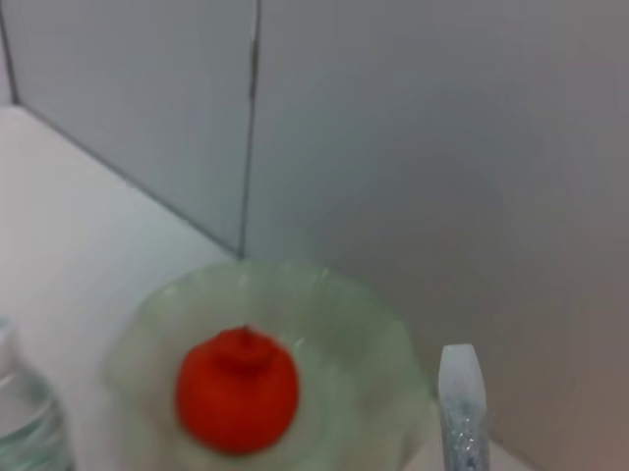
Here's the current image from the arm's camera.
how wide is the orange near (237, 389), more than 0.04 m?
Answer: yep
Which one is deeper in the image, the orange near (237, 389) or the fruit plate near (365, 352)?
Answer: My answer is the fruit plate.
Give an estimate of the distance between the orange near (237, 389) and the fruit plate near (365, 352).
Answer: It comes to 111 mm.
